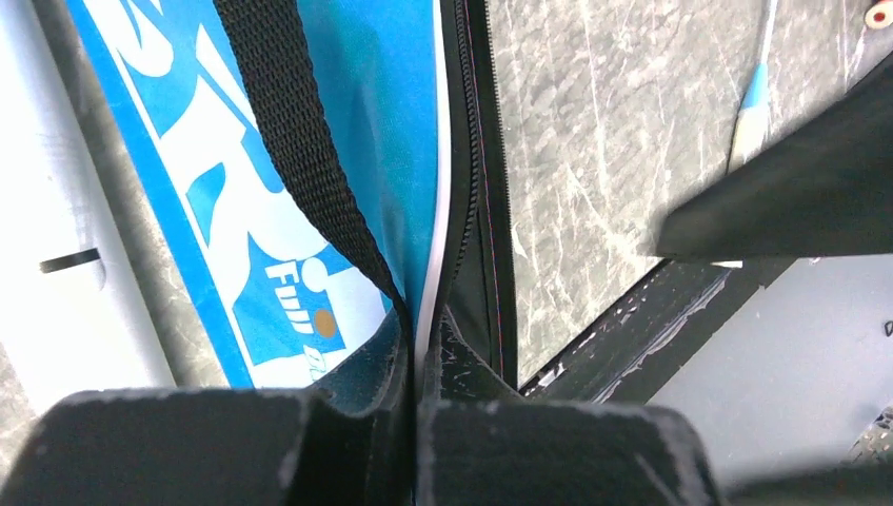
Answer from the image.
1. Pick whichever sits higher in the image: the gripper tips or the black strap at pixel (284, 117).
The black strap at pixel (284, 117)
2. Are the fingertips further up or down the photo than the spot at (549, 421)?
Up
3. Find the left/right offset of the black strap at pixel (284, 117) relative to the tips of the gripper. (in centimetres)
Left by 4 centimetres
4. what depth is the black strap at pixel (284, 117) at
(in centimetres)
Approx. 12 centimetres
